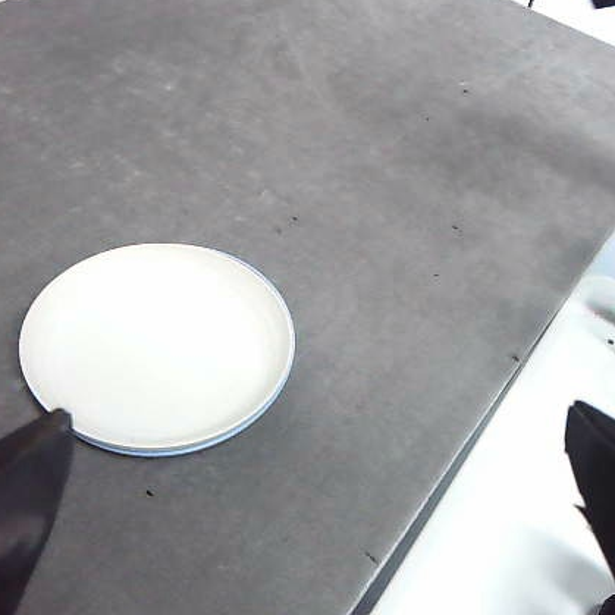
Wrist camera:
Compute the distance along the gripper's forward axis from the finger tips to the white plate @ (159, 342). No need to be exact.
38 centimetres

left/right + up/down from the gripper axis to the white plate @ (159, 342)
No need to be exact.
left 13 centimetres, down 18 centimetres

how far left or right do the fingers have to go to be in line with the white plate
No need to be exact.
left 13 centimetres

